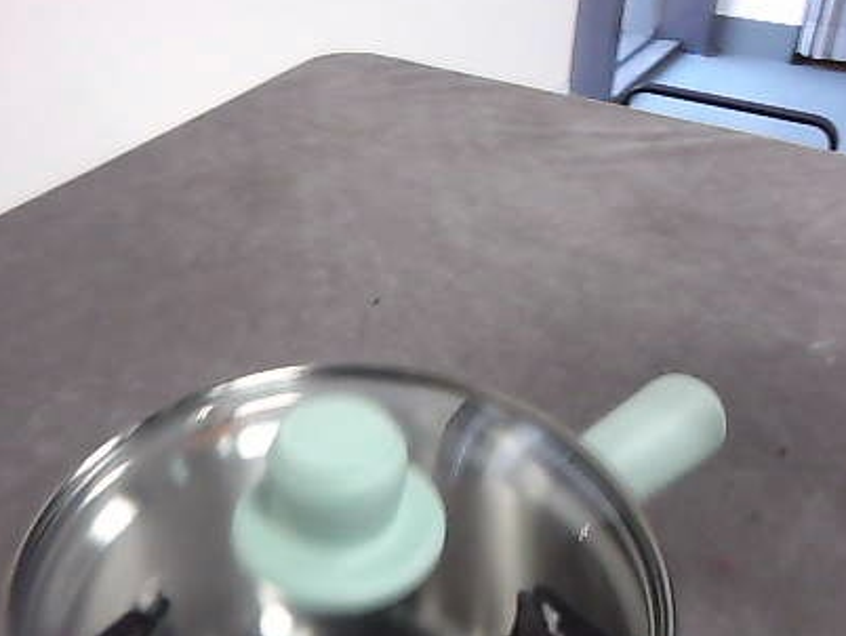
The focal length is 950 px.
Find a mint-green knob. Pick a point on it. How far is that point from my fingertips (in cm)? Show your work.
Where the fingertips would meet: pixel (354, 622), depth ≈ 12.3 cm
Mint-green knob: pixel (341, 523), depth ≈ 20.8 cm
Ahead = object depth − fingertip depth = 20.8 − 12.3 = 8.5 cm
Right of the fingertips ≈ -0.2 cm
Down from the fingertips ≈ -0.1 cm
Distance = √(ahead² + right² + down²) = √(8.5² + (-0.2)² + (-0.1)²) = 8.5 cm
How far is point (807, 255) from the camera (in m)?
0.634
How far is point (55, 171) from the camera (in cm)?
72.8
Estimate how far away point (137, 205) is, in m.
0.705
